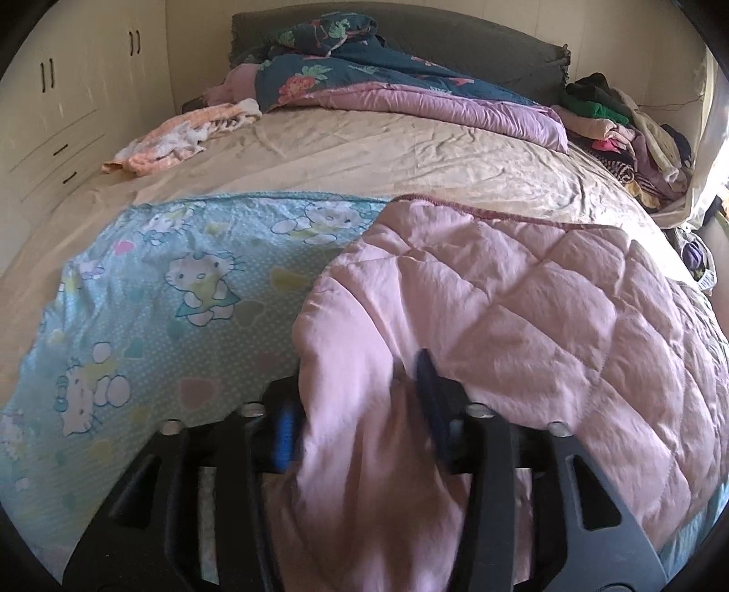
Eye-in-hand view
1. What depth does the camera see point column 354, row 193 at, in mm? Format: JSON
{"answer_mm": 383}
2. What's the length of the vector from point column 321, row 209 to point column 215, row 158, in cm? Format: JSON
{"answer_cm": 37.7}
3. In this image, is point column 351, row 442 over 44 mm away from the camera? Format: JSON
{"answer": true}
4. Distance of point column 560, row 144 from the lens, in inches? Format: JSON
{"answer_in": 30.1}
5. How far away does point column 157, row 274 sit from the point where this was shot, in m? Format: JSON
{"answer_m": 0.256}
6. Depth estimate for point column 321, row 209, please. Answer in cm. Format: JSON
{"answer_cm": 34.6}
